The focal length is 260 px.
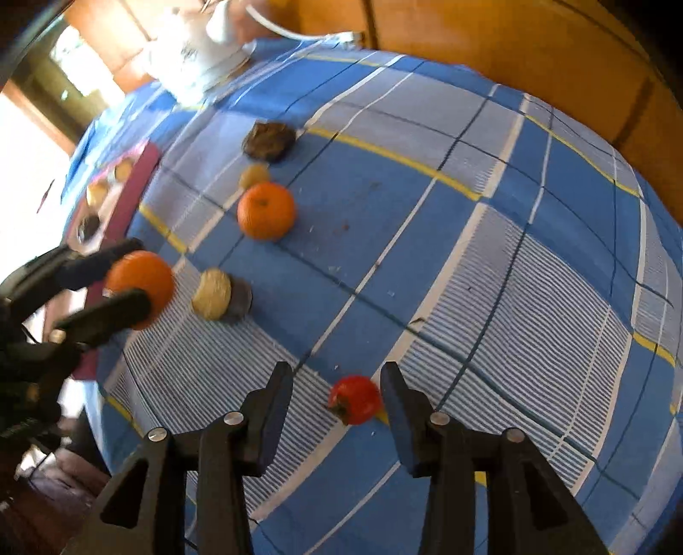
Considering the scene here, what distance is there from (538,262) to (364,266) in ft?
0.403

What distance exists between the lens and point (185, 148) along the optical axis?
22.9 cm

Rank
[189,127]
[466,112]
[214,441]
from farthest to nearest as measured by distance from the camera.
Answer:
[189,127], [466,112], [214,441]

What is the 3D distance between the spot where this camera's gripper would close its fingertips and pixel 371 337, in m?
0.031

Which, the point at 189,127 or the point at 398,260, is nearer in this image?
the point at 398,260

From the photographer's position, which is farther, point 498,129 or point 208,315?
point 498,129

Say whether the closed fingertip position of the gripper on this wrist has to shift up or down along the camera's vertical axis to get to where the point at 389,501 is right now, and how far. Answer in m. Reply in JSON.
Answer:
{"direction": "down", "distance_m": 0.080}

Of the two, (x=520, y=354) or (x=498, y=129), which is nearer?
(x=520, y=354)

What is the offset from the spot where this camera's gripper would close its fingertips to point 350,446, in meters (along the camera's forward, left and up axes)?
(0.002, -0.007, -0.047)

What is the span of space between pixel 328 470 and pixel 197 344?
121 mm

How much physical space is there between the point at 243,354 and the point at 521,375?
0.574 ft

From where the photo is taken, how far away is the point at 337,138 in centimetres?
19.9

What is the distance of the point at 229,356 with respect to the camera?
160 millimetres

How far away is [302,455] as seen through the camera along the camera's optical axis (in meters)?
0.134

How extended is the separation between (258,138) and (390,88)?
15.6 cm

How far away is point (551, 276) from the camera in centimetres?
13.4

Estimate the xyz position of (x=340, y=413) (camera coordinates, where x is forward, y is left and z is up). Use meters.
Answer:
(0.119, -0.002, -0.056)

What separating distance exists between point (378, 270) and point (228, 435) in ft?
0.408

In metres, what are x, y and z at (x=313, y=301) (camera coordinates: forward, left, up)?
(0.162, 0.014, -0.002)

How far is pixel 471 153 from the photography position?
16.9cm

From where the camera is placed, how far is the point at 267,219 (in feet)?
0.518

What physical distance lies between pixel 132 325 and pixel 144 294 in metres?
0.016

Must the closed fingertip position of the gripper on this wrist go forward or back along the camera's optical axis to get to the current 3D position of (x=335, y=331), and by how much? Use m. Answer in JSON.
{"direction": "forward", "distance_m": 0.025}

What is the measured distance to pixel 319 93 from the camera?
22.6 centimetres

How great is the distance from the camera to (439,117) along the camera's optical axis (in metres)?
0.186

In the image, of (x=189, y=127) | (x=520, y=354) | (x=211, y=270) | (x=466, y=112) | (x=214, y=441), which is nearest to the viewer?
(x=214, y=441)

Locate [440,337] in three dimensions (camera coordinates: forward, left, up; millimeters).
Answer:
(140, -59, -22)
